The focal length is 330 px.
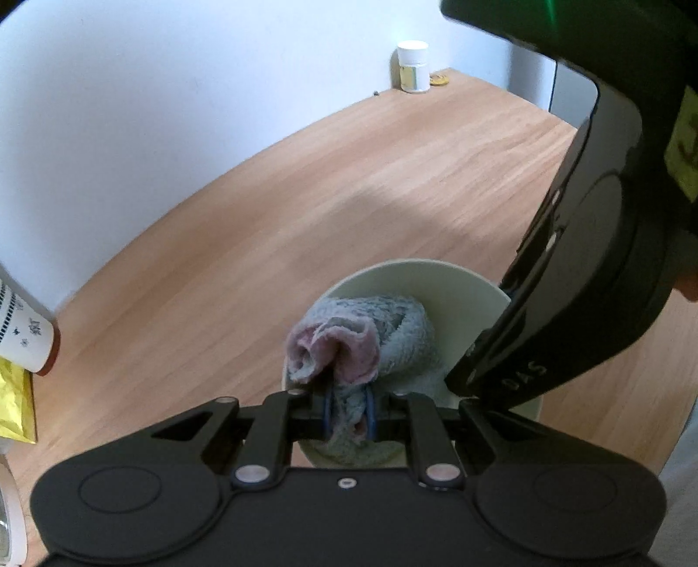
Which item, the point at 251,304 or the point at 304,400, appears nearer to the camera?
the point at 304,400

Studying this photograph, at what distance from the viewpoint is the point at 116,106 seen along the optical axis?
0.292 metres

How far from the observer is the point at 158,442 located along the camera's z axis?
65 millimetres

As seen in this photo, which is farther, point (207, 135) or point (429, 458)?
point (207, 135)

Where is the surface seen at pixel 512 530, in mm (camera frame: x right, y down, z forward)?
(28, 39, 40)

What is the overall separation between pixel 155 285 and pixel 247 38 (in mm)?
389

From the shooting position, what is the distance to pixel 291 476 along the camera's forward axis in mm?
60

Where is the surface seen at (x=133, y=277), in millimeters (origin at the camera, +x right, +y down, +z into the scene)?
(-345, -40, 431)

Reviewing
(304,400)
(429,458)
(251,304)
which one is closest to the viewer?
(429,458)

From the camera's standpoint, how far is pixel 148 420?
322 mm

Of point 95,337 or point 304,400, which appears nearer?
point 304,400

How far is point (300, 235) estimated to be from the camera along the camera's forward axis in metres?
0.404

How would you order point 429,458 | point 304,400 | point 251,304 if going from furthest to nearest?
point 251,304 → point 304,400 → point 429,458

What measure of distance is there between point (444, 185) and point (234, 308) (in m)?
0.313

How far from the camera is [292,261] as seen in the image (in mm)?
386

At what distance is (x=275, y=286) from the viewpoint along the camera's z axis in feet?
1.229

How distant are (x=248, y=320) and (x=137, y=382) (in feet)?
0.593

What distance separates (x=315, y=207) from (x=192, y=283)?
0.644ft

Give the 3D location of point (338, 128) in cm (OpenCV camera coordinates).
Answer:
(-2.2, -30.1, 50.7)

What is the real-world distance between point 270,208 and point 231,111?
179mm

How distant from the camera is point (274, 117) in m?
0.473

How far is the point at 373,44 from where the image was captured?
0.456 metres

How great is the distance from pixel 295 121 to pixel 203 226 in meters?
0.244
